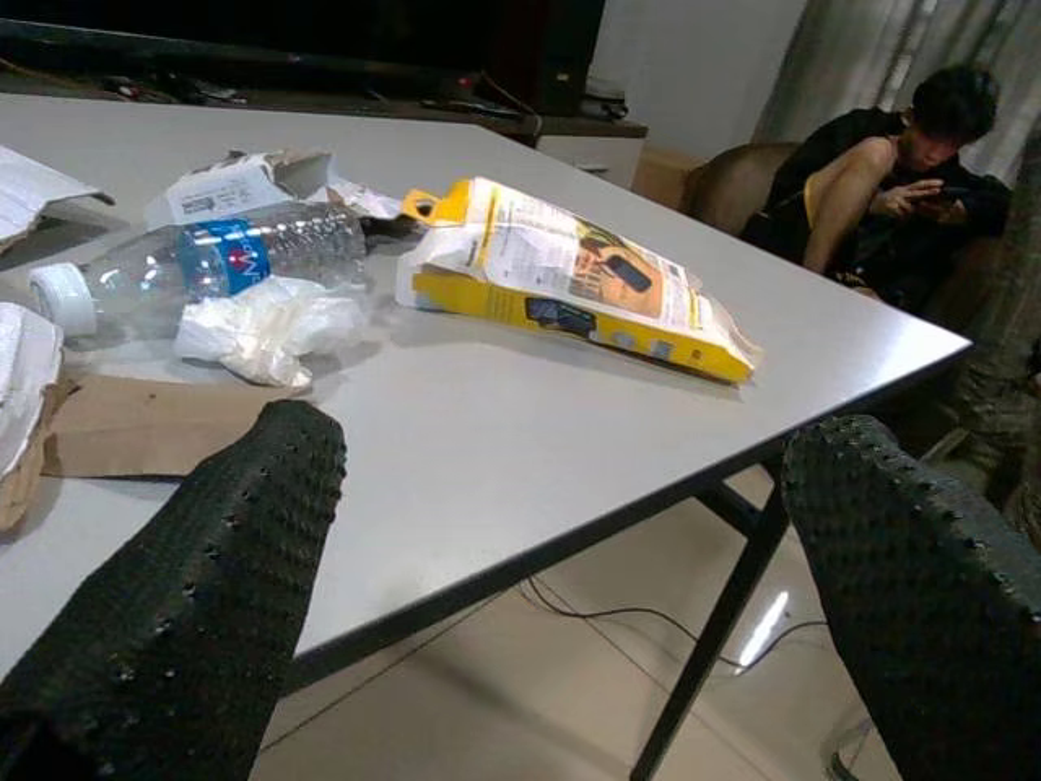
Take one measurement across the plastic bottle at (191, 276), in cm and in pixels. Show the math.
True size ≈ 15.9 cm
Opposite edges: (40, 308), (363, 240)
Size in the image = sqrt((363 - 40)^2 + (308 - 240)^2) = 330 px
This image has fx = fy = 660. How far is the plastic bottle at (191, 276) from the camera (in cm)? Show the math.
Depth = focal length * true size / size in the image = 660 * 15.9 / 330 = 31.8 cm
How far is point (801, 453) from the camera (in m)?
0.095
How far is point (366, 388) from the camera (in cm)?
30.5
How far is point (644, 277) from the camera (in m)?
0.382
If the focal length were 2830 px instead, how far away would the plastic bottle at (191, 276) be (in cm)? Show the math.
Depth = focal length * true size / size in the image = 2830 * 15.9 / 330 = 136.4 cm
